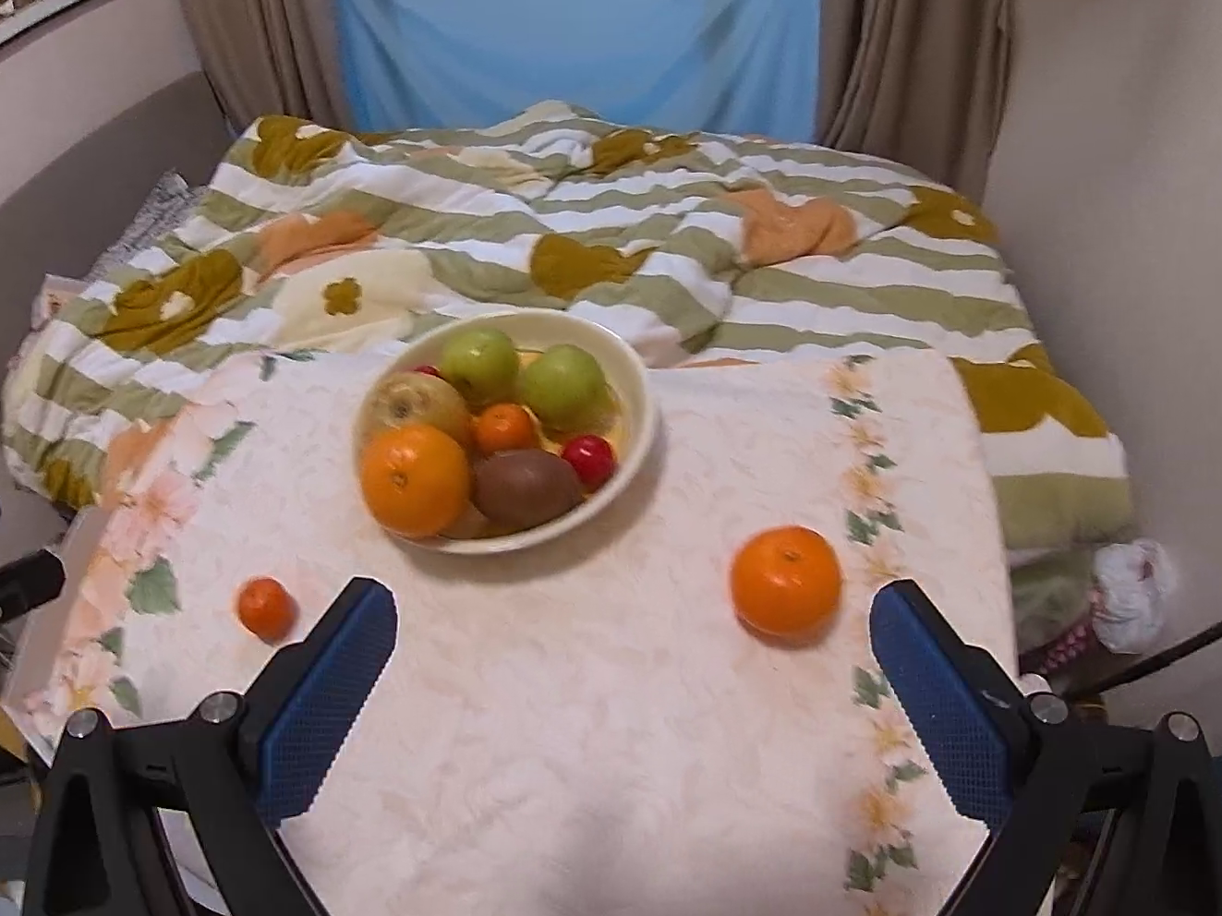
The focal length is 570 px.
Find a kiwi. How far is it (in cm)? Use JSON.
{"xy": [523, 488], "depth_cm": 28.8}
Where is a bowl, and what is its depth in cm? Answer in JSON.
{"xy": [533, 331], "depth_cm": 41.3}
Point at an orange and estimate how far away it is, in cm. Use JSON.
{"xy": [415, 467], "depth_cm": 26.3}
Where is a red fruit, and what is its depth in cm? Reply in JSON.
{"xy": [589, 455], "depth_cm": 32.4}
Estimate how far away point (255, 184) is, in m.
0.933
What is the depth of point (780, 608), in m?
0.256
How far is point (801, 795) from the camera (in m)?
0.221
